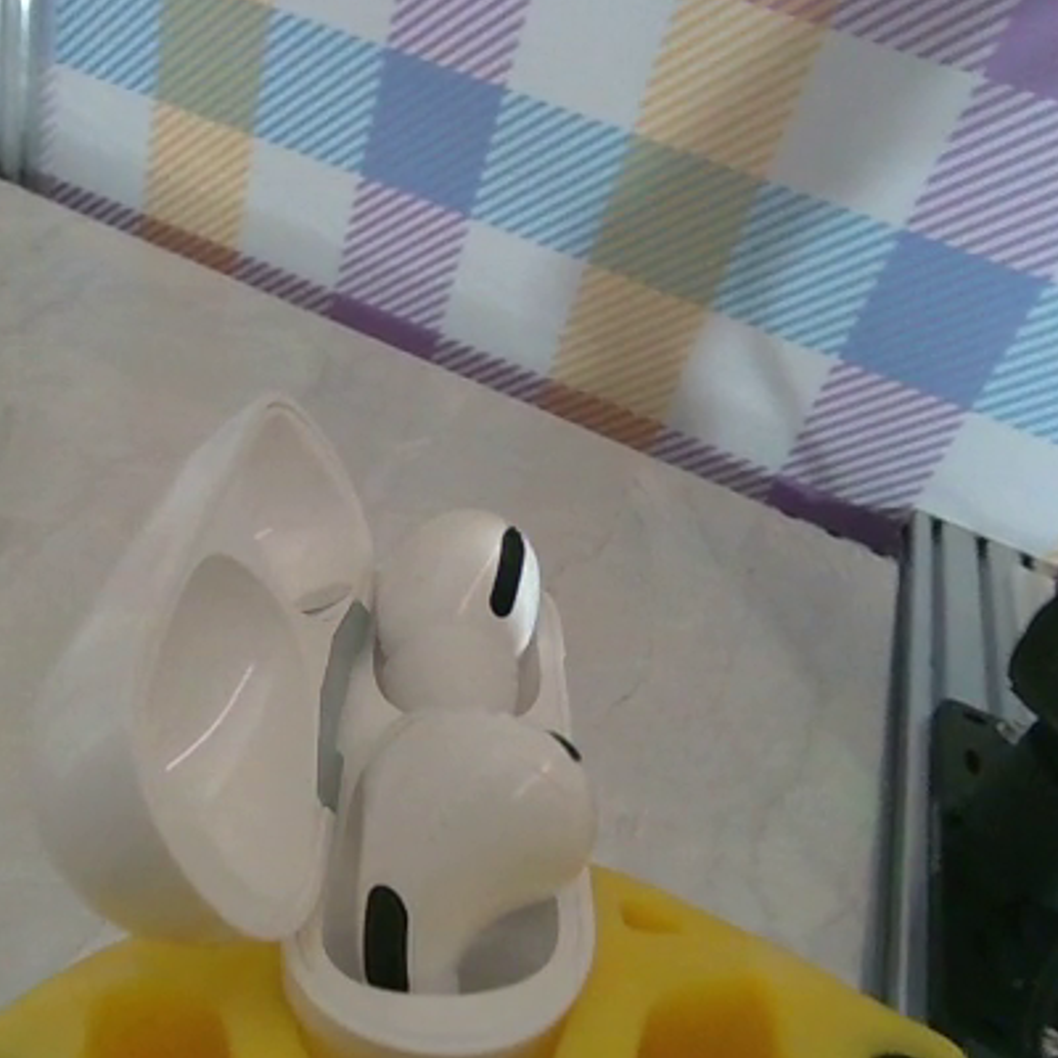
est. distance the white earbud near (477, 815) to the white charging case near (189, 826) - 0.02 m
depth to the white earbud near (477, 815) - 0.07 m
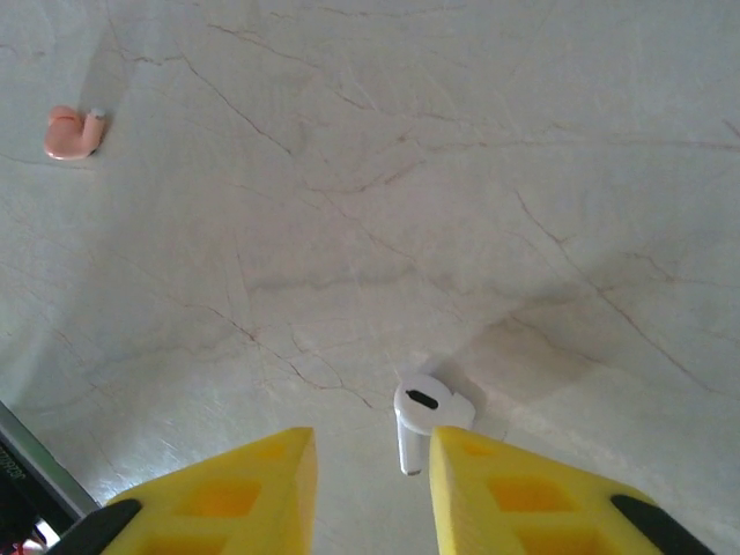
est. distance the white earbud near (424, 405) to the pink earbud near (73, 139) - 0.18 m
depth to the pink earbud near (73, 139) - 0.19 m
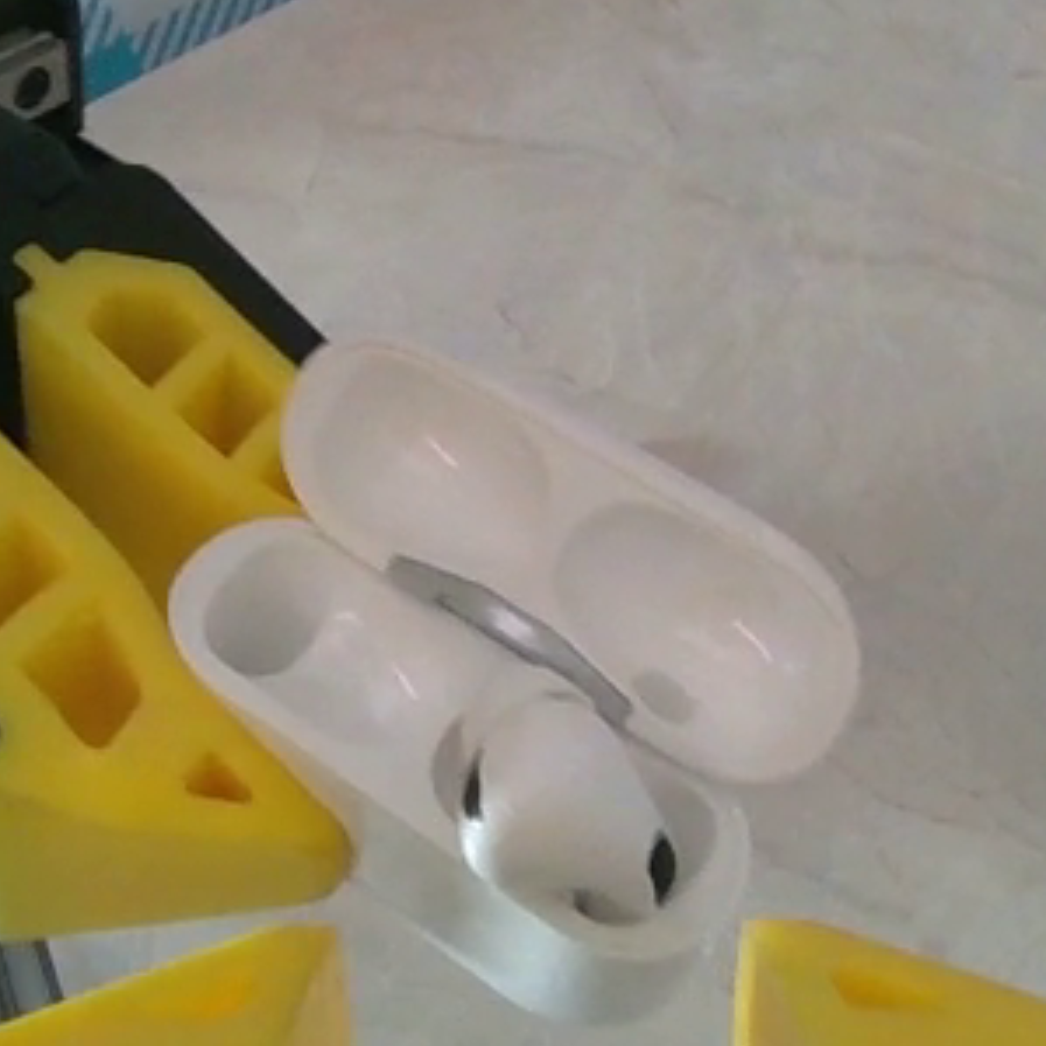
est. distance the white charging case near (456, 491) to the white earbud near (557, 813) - 0.04 m
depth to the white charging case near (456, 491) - 0.13 m
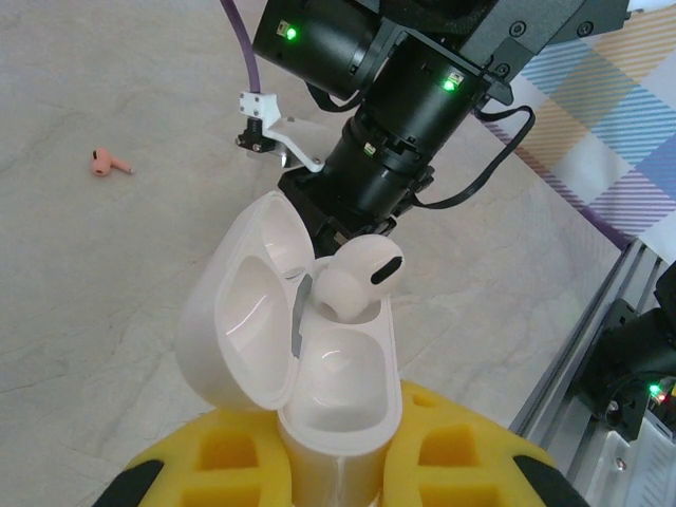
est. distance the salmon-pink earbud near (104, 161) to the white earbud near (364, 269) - 0.31 m
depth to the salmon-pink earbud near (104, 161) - 0.33 m
